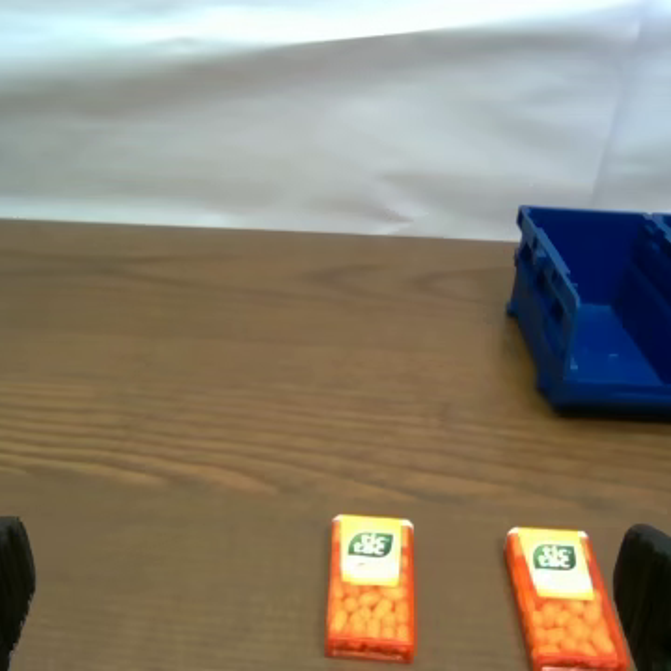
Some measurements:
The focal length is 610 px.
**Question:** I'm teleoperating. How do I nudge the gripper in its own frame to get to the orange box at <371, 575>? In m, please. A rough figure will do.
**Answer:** 0.02 metres right, 0.14 metres down and 0.12 metres forward from the fingertips.

